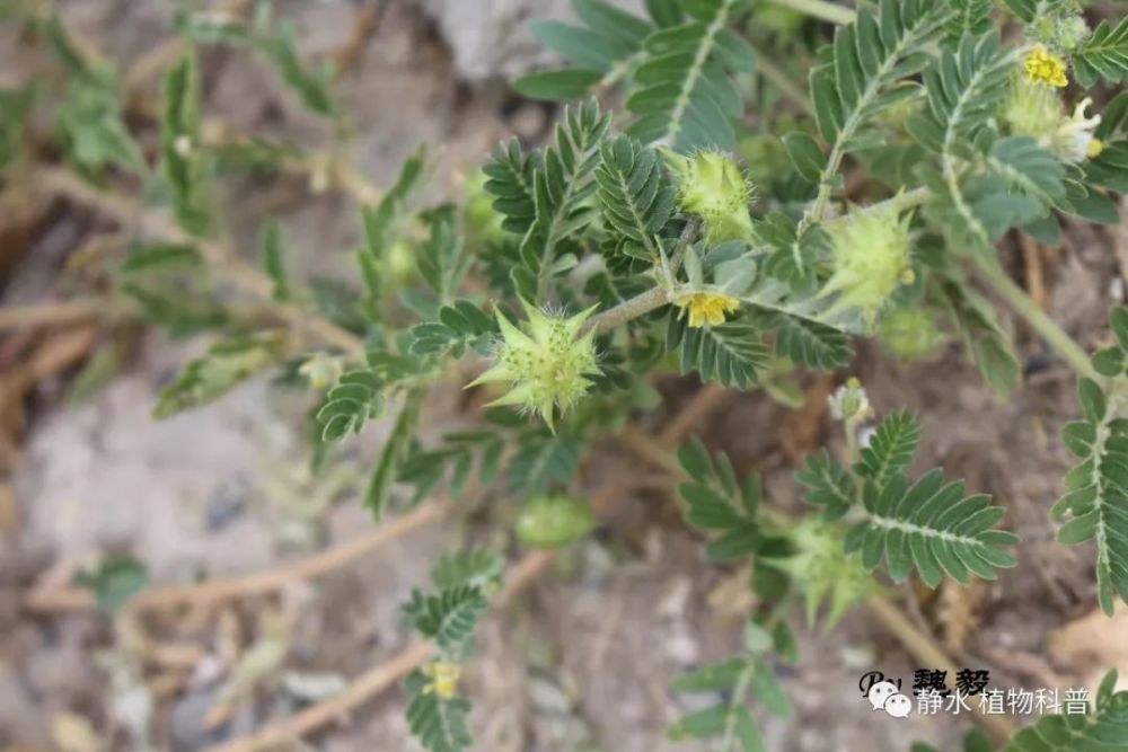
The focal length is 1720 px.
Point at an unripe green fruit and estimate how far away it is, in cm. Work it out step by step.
Position in the image: (544, 362)
Endpoints: (508, 404), (592, 307)
Span in the image = √((592 - 508)² + (404 - 307)²) = 128 px
True span ≈ 1.3 cm
Distance from the camera = focal length × true span / span in the image = 1720 × 1.3 / 128 = 17.5 cm
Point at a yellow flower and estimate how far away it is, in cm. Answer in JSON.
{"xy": [706, 307], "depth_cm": 17.6}
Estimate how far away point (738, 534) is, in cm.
21.4
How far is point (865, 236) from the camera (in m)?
0.165
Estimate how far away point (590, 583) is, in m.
0.248
